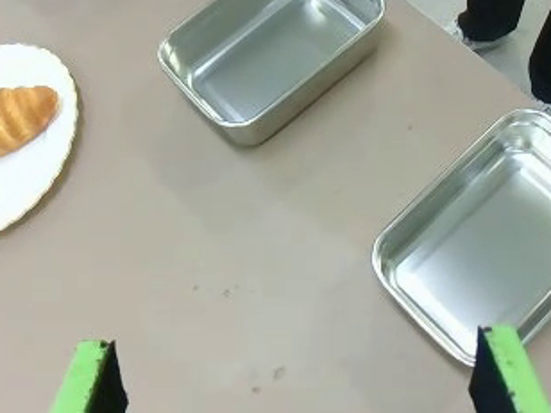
Q: Would you say point (219,367) or point (503,50) is farther from the camera?
A: Point (503,50).
Q: Estimate the real-world distance between point (503,50) and point (63,16).
A: ~1149 mm.
Q: Which is the more distant of point (310,388) and point (63,16)?
A: Point (63,16).
Q: How far back from the lens is point (22,288)?
A: ~543 mm.
